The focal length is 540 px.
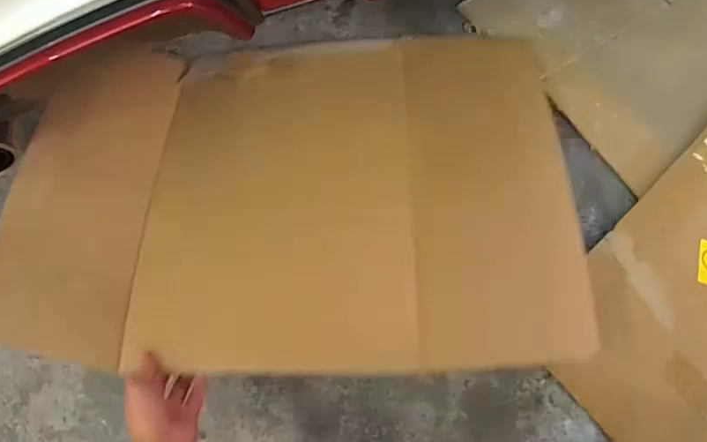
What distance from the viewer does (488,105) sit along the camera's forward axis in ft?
2.369

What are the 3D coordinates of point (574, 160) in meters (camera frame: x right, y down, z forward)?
(0.315, -0.090, 0.728)

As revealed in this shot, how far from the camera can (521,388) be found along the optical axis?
0.620m

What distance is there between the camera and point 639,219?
0.676 m

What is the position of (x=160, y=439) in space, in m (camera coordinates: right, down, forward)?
(-0.192, 0.211, 0.477)

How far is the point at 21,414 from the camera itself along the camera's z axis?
66.4cm

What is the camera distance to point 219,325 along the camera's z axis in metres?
0.588

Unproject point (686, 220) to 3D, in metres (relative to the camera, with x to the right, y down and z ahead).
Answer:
(0.470, -0.008, 0.664)

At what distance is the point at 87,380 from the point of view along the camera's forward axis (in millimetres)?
680

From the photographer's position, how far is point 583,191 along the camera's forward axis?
71.2 cm

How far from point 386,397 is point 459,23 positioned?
23.28 inches

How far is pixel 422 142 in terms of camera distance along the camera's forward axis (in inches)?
27.24

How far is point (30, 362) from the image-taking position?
70.2 centimetres
